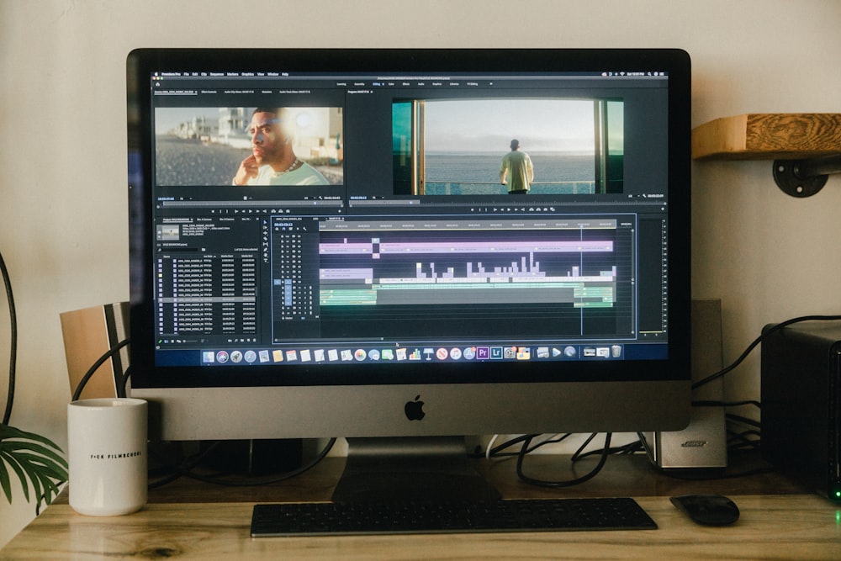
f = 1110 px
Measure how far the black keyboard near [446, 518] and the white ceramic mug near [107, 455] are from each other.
around 1.2 feet
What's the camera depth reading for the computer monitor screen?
around 4.1 feet
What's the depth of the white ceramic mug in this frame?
around 3.8 feet
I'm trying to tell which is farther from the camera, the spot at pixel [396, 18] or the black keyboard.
the spot at pixel [396, 18]
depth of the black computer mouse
around 3.8 feet
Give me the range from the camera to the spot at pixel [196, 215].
around 4.0 feet
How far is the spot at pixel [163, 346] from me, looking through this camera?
around 4.0 feet
